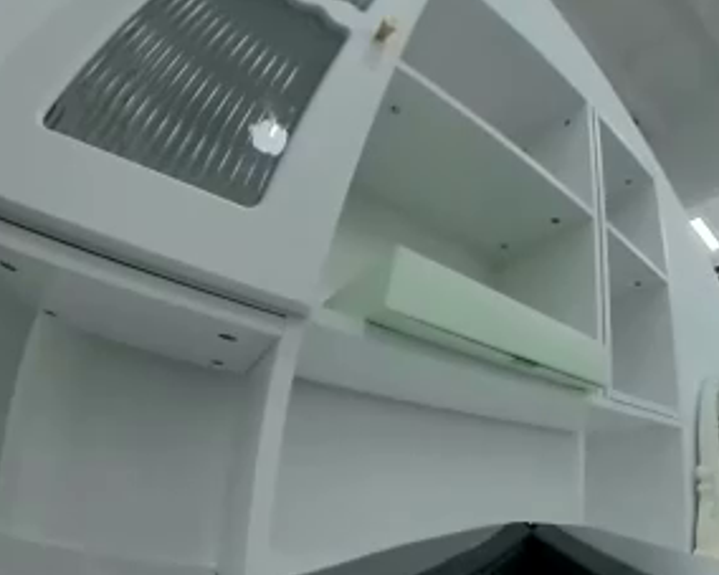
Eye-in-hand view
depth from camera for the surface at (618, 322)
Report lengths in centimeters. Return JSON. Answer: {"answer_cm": 70.3}
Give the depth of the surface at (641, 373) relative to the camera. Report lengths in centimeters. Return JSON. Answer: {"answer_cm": 60.9}
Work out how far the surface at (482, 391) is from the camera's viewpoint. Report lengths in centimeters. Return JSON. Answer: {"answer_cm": 44.7}
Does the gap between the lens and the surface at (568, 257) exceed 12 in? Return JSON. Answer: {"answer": true}
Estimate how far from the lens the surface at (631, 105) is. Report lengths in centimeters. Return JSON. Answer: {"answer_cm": 408.8}
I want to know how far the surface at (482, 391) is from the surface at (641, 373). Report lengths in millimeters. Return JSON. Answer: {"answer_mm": 442}
